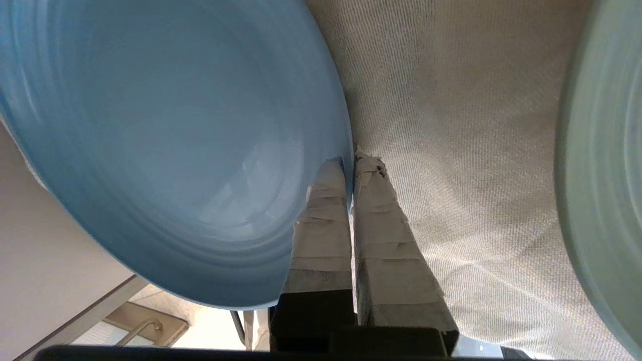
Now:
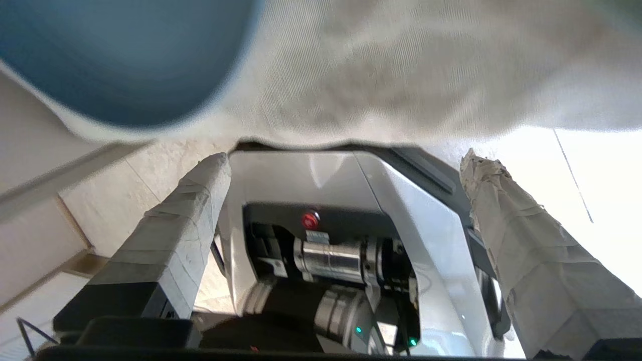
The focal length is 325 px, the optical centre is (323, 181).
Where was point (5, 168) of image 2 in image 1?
[66, 300]
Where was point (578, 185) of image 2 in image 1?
hidden
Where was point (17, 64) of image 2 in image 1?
[96, 232]
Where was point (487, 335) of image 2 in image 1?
out of view
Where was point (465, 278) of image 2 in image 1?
out of view
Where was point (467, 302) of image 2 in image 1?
out of view
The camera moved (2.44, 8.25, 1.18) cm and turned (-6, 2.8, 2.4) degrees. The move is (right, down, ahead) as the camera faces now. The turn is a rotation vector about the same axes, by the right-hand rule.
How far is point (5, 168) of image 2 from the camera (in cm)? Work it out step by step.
Match in image 1: (66, 300)
Lens distortion: small
Corrected for the turn = (66, 300) rotated by (6, -2.8, -2.4) degrees = (53, 277)
Parallax in y = 277 − 168 = 109 px
Pixels from centre = 277 − 181 = 96 px
Depth = (focal length × move down − pixels from centre × move ahead) / parallax = (325 × 8.25 − 96 × 1.18) / 109 = (2681.25 − 113.28) / 109 = 2567.97 / 109 = 23.6 cm
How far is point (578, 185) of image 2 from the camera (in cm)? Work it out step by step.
Match in image 1: hidden, so can't triangulate
Depth by eye ≈ 57.7 cm
